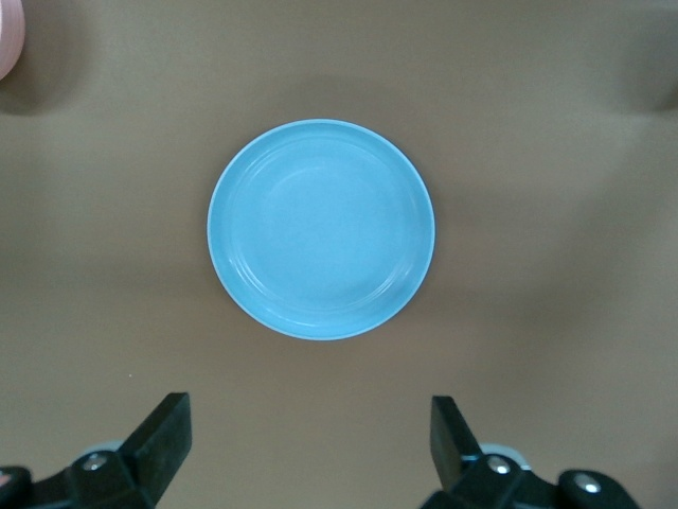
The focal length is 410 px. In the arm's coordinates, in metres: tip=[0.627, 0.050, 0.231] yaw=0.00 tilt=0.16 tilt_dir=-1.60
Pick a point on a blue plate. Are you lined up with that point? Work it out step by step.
Blue plate: at (321, 230)
Spot straight below the gripper: (328, 254)
Gap right in the picture: about -0.005 m
Gap up in the picture: about 0.023 m
Picture right, in the arm's axes = (cos(yaw), sin(yaw)) = (cos(0.00), sin(0.00)) = (1.000, 0.000)
Picture up, in the arm's axes = (-sin(yaw), cos(yaw)) = (0.000, 1.000)
Move = gap right * picture right + gap up * picture up = -0.005 * (1.000, 0.000) + 0.023 * (0.000, 1.000) = (-0.005, 0.023) m
Target = tip + move = (0.627, 0.050) + (-0.005, 0.023) = (0.622, 0.073) m
Length of the move = sqrt((-0.005)^2 + 0.023^2) = 0.024 m
Lined up (within 0.02 m)? 0.024 >= 0.02, so no
